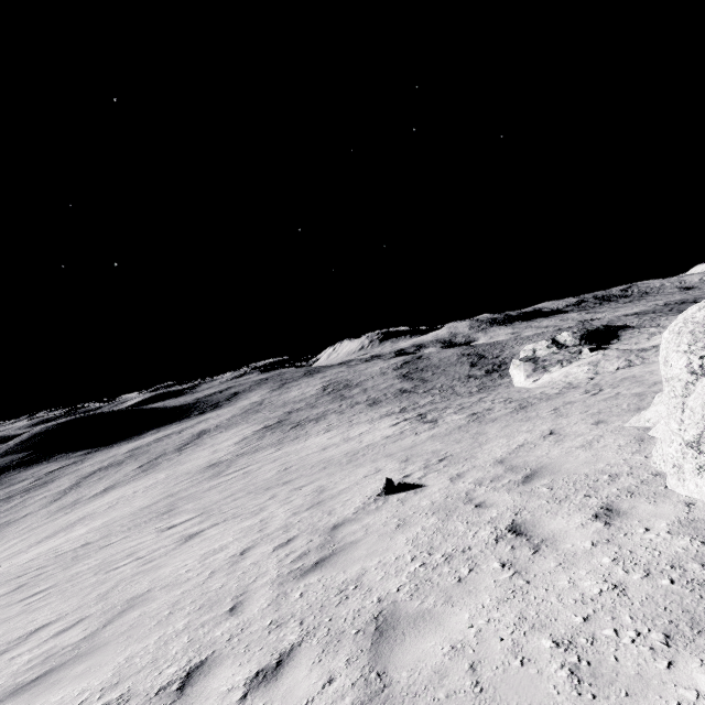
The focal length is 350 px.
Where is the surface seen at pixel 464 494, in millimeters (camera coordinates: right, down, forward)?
(2187, 2769, 6895)

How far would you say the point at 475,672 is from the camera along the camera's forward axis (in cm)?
259

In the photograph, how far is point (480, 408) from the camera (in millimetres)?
23484

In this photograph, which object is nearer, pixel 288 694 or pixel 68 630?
pixel 288 694

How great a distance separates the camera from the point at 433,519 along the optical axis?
6.07 meters

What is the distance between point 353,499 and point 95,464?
8302 centimetres

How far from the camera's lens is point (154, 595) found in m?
6.84

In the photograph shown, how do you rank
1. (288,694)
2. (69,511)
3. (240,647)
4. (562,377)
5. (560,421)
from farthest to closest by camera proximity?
(69,511) > (562,377) > (560,421) > (240,647) > (288,694)

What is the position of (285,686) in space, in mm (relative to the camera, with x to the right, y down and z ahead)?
(-593, 2973, 3135)

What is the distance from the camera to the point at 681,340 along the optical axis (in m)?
4.36

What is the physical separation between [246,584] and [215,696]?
2.74 meters

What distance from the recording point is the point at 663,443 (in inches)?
197

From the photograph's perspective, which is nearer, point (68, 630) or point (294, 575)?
point (294, 575)

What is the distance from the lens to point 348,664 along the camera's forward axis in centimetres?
315

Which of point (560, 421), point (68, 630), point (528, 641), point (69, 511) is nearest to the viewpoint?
point (528, 641)

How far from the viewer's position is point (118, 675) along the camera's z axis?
4297 mm

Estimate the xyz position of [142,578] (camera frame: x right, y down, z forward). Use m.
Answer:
(-4.88, 5.27, 8.20)

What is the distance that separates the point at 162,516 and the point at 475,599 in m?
17.5

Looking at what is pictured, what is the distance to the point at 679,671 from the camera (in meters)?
2.10

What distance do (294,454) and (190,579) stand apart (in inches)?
794

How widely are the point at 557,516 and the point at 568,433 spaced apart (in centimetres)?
517

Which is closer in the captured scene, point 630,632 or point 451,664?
point 630,632

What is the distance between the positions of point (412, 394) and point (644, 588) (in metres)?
52.0
